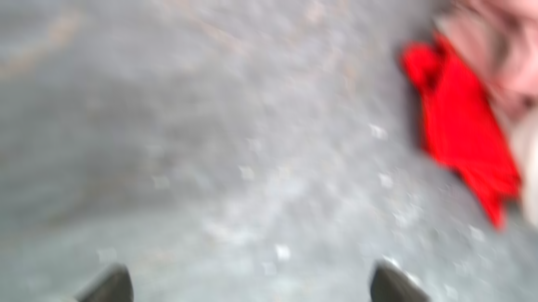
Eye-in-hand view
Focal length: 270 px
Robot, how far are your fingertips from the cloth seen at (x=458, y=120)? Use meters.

approx. 0.314 m

